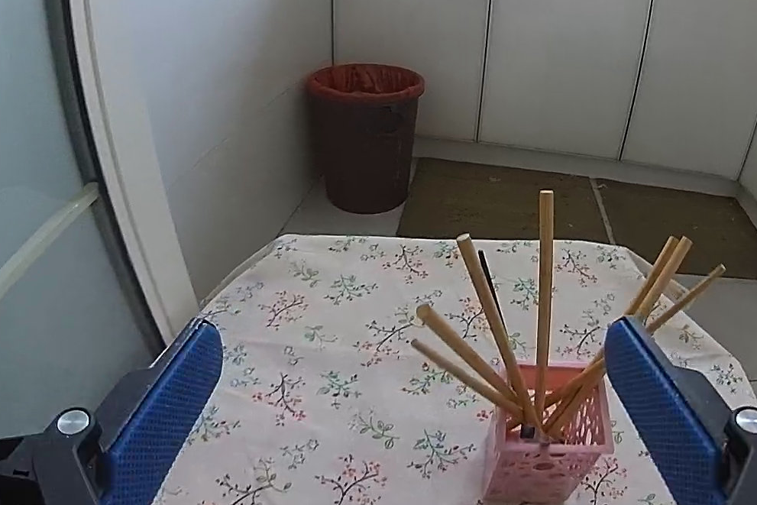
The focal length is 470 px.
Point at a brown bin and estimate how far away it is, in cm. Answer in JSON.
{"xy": [365, 137], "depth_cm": 99.4}
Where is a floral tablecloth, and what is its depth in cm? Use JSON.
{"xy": [341, 458], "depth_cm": 33.7}
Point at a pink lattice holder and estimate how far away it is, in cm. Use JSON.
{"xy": [551, 453], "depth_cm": 25.2}
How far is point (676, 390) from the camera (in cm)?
7.7
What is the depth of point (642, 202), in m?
1.191
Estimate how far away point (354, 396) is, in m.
0.393
